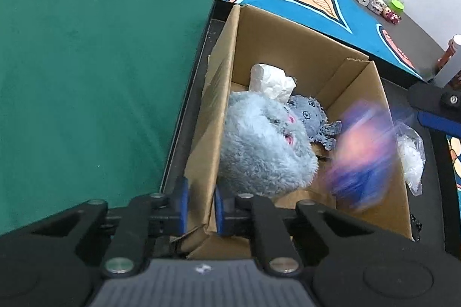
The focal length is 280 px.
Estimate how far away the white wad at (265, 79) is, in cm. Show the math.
Physical size ≈ 4.3 cm
Edges: (250, 74), (293, 90)
Apparent size = √((293 − 250)² + (90 − 74)²) = 46 px
Depth = focal length × physical size ÷ apparent size = 280 × 4.3 ÷ 46 = 26.2 cm
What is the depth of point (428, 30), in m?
0.70
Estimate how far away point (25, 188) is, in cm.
19.2
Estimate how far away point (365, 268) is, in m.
0.05
